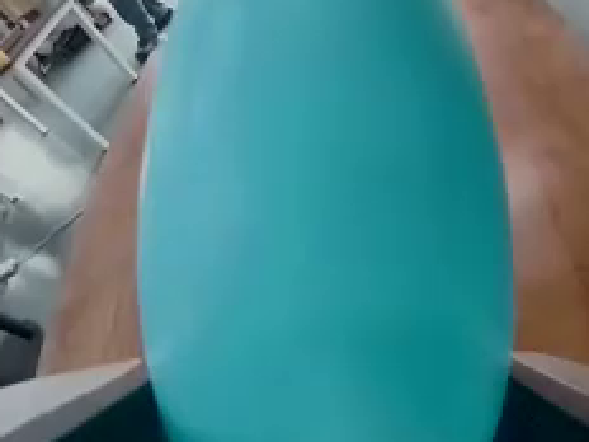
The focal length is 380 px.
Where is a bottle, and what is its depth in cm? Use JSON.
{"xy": [321, 207], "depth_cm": 6.7}
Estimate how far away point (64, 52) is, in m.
3.86
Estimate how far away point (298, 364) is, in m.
0.07
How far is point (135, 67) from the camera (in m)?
2.57
